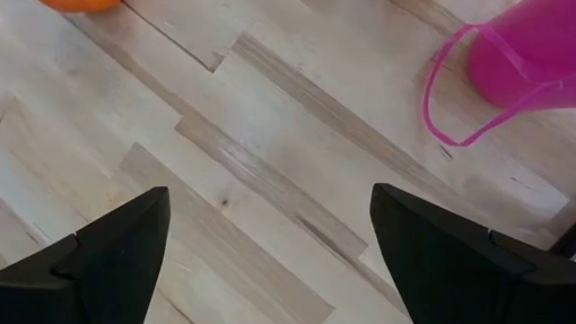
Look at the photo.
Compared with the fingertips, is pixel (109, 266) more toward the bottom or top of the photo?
Pixel (109, 266) is nearer the bottom of the photo than the fingertips.
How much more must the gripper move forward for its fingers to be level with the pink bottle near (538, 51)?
0.087 m ahead.
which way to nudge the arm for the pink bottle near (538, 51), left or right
right
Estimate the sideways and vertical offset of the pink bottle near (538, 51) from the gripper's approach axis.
Shift 0.133 m to the right and 0.035 m up.
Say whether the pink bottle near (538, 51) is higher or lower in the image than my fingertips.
In the image, the pink bottle near (538, 51) appears higher than the fingertips.
